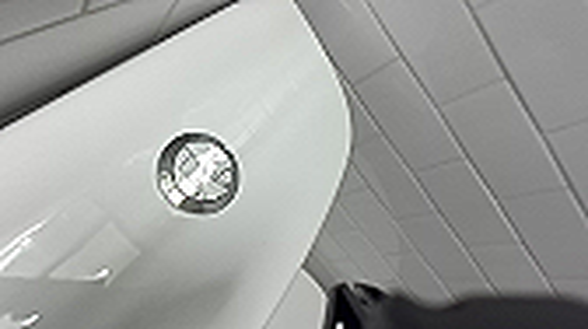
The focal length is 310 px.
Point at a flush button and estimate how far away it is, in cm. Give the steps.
Location: (197, 173)
Edge pixels: (159, 173), (236, 173)
Apparent span = 236 - 159 = 77 px
Physical span ~ 5.2 cm
Distance = focal length * physical span / apparent span = 310 * 5.2 / 77 = 20.9 cm
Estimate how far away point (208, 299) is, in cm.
19.5
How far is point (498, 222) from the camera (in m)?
0.428
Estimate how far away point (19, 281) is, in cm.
14.8
